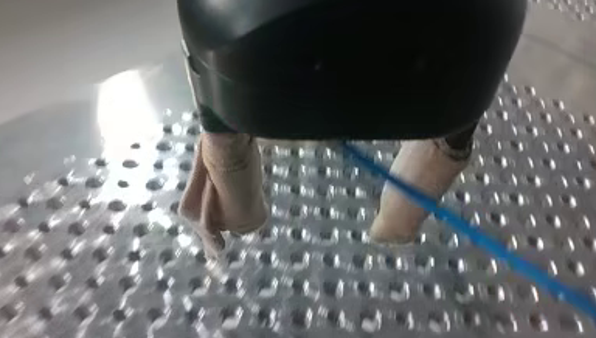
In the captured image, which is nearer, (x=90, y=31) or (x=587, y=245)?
(x=587, y=245)

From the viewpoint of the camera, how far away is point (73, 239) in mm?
209

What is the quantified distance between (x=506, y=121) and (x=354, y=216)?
0.13 m

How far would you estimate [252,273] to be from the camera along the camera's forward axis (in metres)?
0.20

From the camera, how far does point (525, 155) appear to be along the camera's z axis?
269 millimetres

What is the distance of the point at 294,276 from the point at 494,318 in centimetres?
8.5

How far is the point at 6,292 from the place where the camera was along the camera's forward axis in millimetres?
189

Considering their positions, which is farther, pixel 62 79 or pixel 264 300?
pixel 62 79

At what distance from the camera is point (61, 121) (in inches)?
10.34

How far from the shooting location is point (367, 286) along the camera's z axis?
203 millimetres

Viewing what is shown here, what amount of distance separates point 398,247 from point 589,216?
0.10 meters

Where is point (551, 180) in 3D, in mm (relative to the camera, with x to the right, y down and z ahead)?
(137, 6, 256)

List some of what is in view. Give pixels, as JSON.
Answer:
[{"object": "blue cable", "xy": [469, 236]}]

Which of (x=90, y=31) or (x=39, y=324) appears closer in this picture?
(x=39, y=324)

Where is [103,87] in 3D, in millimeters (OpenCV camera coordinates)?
(-117, -49, 286)

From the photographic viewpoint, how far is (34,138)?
251 millimetres

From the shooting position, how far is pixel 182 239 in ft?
0.70

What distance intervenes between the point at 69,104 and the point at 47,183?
6.2 centimetres
